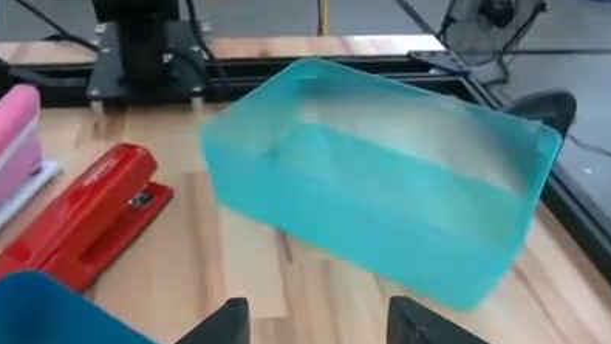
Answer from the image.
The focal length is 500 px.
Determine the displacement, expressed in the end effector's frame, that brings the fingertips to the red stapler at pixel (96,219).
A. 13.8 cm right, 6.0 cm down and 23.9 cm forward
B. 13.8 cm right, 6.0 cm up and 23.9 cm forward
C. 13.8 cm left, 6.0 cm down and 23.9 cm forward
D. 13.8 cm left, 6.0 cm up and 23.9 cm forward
C

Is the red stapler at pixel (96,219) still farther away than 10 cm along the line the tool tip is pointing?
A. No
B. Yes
B

